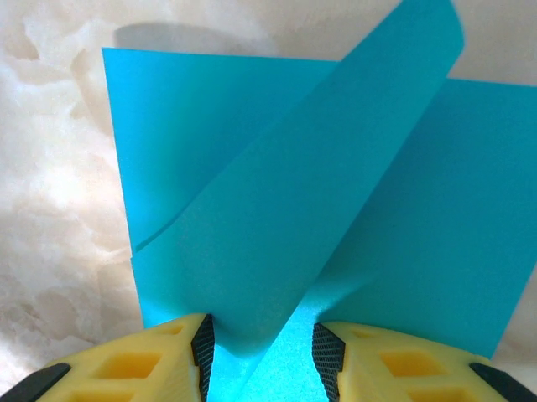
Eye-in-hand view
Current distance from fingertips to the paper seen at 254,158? 4.9 centimetres
